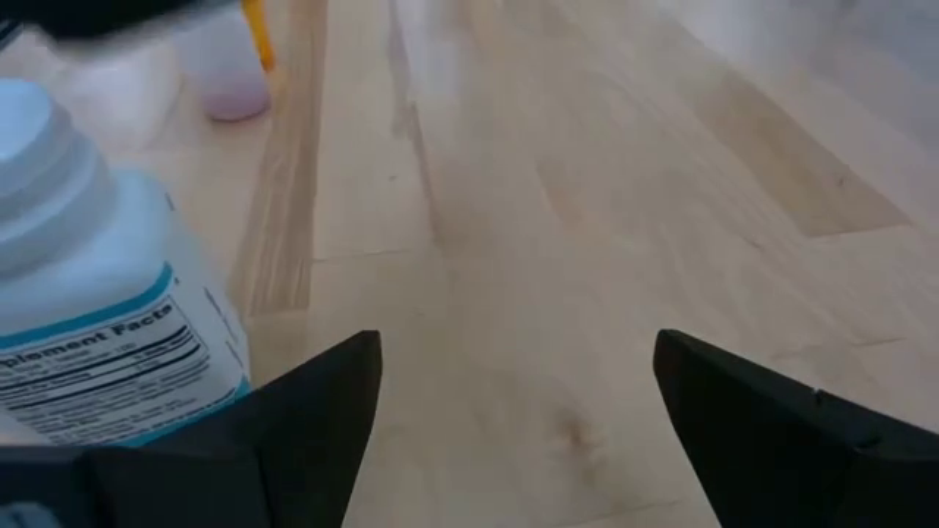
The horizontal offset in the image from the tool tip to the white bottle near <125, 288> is 7.4 centimetres left.
